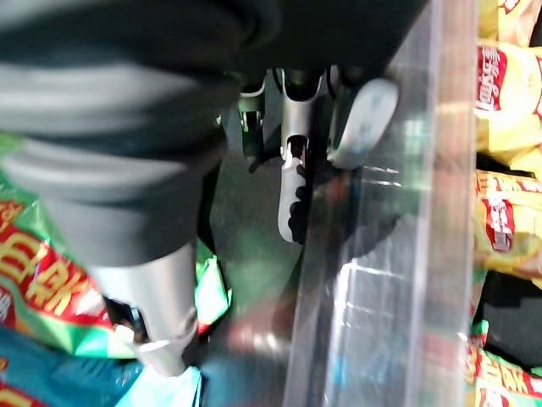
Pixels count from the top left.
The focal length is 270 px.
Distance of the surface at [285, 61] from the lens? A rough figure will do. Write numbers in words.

seven centimetres

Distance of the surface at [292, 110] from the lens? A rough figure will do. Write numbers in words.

thirteen centimetres

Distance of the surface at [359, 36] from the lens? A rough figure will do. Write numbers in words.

six centimetres

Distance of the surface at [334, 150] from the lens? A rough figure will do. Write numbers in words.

nine centimetres

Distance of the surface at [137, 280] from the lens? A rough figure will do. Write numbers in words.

six centimetres

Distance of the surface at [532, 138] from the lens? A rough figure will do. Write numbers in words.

twenty-four centimetres

